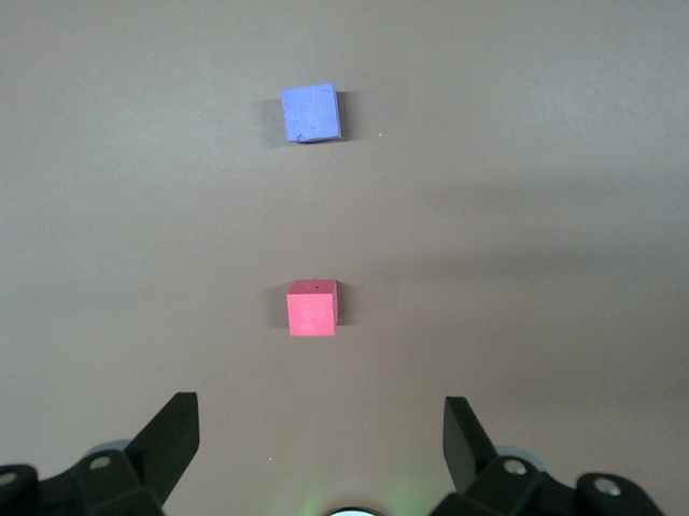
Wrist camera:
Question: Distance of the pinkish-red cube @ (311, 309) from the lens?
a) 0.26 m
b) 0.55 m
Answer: b

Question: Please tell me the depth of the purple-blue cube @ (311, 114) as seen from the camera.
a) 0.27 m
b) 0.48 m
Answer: b

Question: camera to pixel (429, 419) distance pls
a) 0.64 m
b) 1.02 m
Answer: a

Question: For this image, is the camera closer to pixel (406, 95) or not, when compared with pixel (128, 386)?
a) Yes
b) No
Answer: a

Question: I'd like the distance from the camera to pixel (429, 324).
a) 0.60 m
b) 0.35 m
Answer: a

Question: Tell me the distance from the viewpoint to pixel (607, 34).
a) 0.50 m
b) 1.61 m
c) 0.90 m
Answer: a

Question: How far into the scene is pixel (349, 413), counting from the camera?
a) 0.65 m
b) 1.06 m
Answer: a

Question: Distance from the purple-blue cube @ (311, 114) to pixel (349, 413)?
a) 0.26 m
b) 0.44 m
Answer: b

